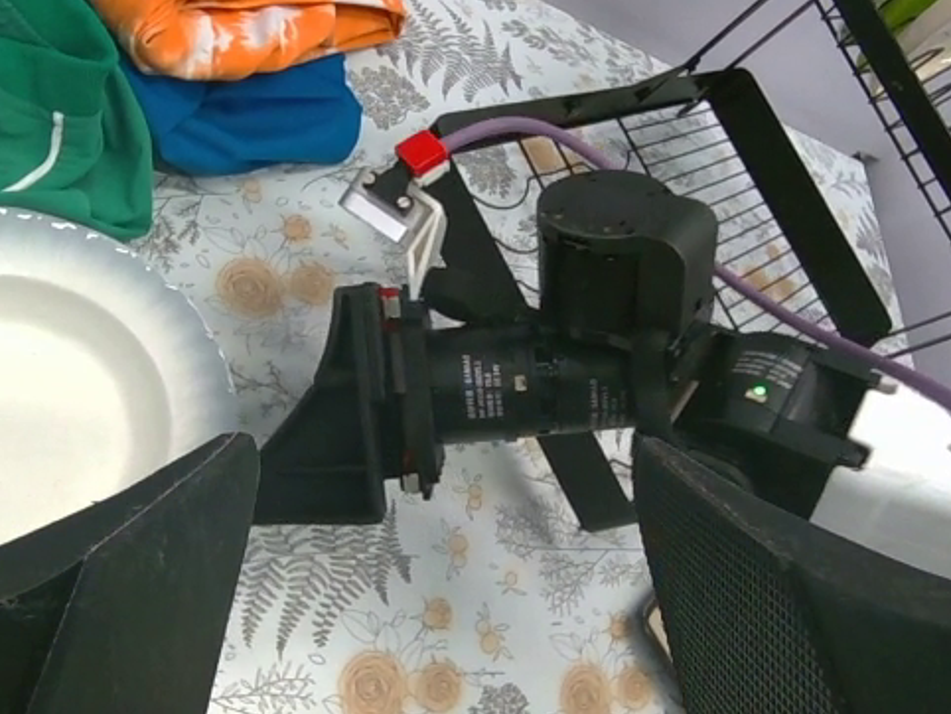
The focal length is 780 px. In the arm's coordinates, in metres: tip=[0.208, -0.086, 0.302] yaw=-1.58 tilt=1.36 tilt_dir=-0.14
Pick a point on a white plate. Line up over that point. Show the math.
White plate: at (20, 373)
Where the gripper would land: (126, 617)
Gap right in the picture: about -0.071 m
Gap up in the picture: about 0.110 m
Picture right, in the arm's axes = (cos(yaw), sin(yaw)) = (cos(-1.58), sin(-1.58)) = (-0.009, -1.000)
Picture up, in the arm's axes = (-sin(yaw), cos(yaw)) = (1.000, -0.009)
Move = gap right * picture right + gap up * picture up = -0.071 * (-0.009, -1.000) + 0.110 * (1.000, -0.009) = (0.111, 0.070) m
New position = tip + move = (0.208, -0.086) + (0.111, 0.070) = (0.319, -0.016) m
Length of the move = sqrt(0.111^2 + 0.070^2) = 0.131 m
Lined up before the move (within 0.02 m)? 0.131 >= 0.02, so no
